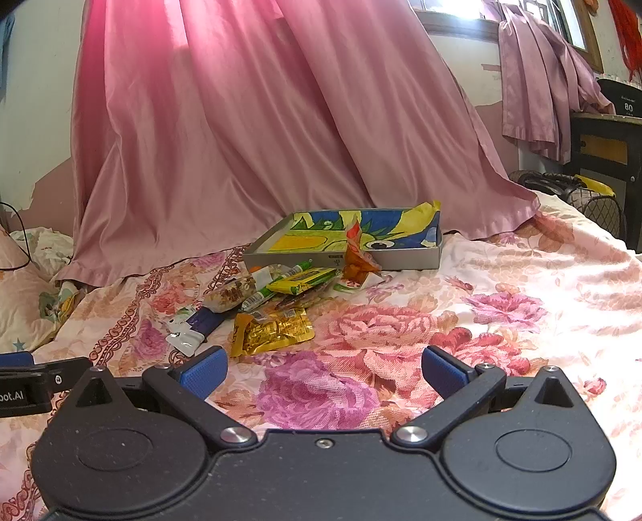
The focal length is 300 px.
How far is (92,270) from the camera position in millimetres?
566

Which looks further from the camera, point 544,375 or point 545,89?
point 545,89

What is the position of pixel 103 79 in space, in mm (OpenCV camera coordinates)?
(-592, -528, 497)

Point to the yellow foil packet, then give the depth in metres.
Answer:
[273, 331], 0.358 metres

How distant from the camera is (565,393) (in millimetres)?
62

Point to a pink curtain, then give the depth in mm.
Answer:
[241,140], 644 mm

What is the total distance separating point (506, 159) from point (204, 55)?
894mm

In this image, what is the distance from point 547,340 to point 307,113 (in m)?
0.689

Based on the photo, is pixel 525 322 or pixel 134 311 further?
pixel 134 311

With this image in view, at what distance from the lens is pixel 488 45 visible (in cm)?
59.9

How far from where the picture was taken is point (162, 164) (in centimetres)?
67.6

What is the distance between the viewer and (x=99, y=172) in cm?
62.2

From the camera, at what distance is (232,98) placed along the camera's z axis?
0.597m

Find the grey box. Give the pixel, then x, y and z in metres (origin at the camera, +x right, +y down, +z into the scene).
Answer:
[401, 259], at (0.118, -0.027, 0.453)

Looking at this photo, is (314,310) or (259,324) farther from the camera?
(314,310)

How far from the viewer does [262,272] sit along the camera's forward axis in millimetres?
439

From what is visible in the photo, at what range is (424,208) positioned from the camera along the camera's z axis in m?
0.633

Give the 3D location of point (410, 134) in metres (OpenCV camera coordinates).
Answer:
(0.201, -0.336, 0.629)

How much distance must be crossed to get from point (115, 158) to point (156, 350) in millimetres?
615

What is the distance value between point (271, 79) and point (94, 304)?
66.1cm
